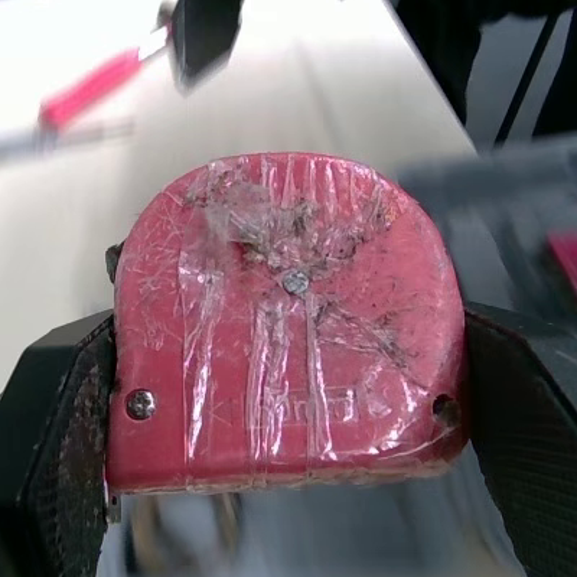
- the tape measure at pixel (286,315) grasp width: 6 cm.
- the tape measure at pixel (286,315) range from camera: 9 cm.
